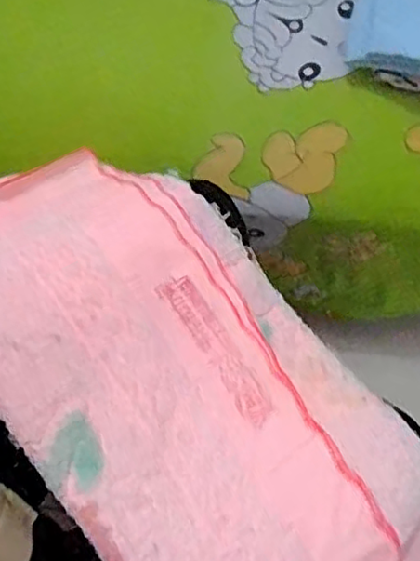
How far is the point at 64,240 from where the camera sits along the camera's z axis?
1.468 feet

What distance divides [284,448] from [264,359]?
2.37 inches

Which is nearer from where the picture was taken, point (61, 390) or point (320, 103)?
point (61, 390)

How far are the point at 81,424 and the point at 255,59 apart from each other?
32.2 centimetres

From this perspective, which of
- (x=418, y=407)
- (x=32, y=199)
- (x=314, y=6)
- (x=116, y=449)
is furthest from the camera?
(x=418, y=407)

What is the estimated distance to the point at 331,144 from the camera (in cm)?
54.3

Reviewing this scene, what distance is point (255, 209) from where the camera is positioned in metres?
0.569

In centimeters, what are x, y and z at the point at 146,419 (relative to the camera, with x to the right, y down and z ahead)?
(-4.2, 9.1, 43.8)

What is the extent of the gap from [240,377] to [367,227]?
0.749 feet

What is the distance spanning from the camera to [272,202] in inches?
22.15

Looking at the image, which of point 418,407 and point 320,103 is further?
point 418,407

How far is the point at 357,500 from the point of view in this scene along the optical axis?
429mm

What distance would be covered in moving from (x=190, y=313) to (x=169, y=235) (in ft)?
0.185

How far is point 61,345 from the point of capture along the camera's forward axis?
43.7 centimetres

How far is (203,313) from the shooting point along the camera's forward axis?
1.498 ft

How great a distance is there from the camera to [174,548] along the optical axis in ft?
1.344

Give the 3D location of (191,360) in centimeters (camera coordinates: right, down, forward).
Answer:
(-1.3, 5.4, 45.1)

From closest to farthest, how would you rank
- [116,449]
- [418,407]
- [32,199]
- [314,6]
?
1. [116,449]
2. [32,199]
3. [314,6]
4. [418,407]

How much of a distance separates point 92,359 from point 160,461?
3.16 inches

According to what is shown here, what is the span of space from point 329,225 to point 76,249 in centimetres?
26.3

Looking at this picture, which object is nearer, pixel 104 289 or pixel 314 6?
pixel 104 289

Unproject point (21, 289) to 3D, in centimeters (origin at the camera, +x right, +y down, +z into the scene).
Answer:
(-12.7, 0.5, 43.5)

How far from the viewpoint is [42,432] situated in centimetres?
42.6
